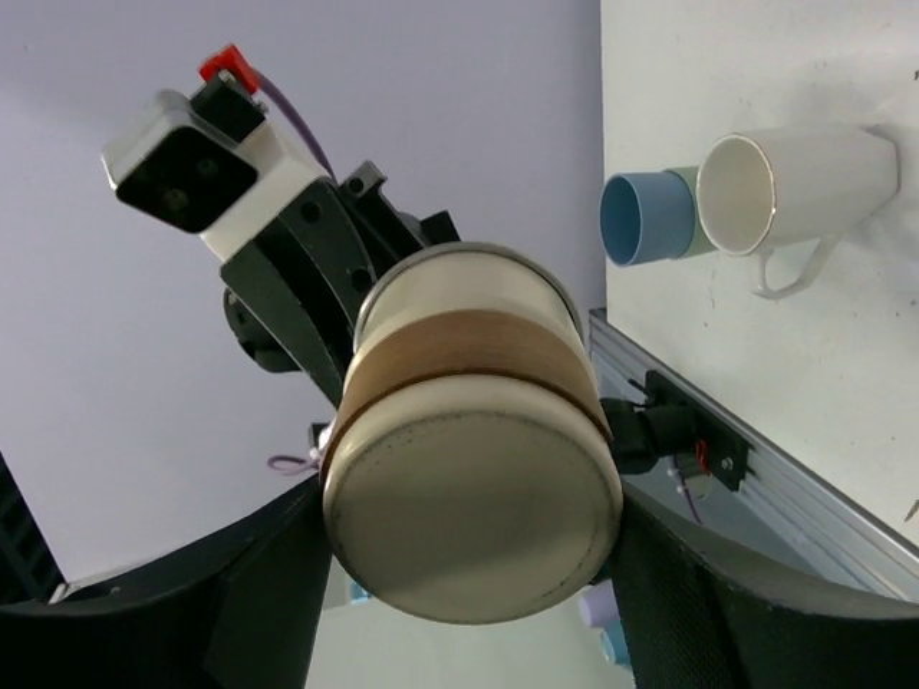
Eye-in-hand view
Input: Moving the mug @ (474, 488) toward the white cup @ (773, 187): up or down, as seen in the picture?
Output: up
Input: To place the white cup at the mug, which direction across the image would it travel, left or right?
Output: left
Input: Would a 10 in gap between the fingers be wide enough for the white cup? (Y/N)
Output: Y.
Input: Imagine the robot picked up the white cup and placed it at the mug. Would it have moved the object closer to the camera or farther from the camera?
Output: closer
